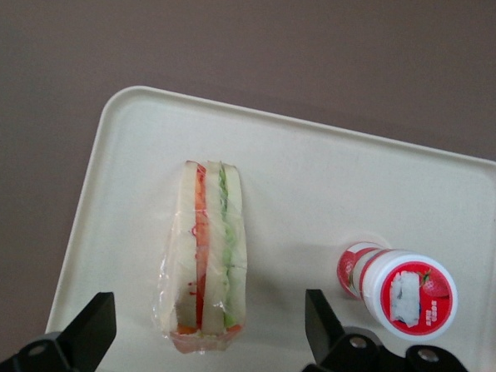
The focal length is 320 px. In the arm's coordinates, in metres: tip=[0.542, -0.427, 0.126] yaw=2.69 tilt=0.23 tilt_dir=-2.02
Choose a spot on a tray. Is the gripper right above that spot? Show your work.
Tray: at (296, 172)
Spot straight below the gripper: (210, 269)
Offset right in the picture ~ 0.071 m
Offset up in the picture ~ 0.063 m
Picture right, in the arm's axes = (cos(yaw), sin(yaw)) = (cos(2.69), sin(2.69)) = (-0.900, 0.436)
Picture up, in the arm's axes = (-sin(yaw), cos(yaw)) = (-0.436, -0.900)
Move = offset right * picture right + offset up * picture up = 0.071 * (-0.900, 0.436) + 0.063 * (-0.436, -0.900) = (-0.091, -0.026) m
Target = tip + move = (0.542, -0.427) + (-0.091, -0.026) = (0.451, -0.453) m
Length of the move = sqrt((-0.091)**2 + (-0.026)**2) = 0.095 m
Lined up (within 0.02 m)? 0.095 >= 0.02, so no
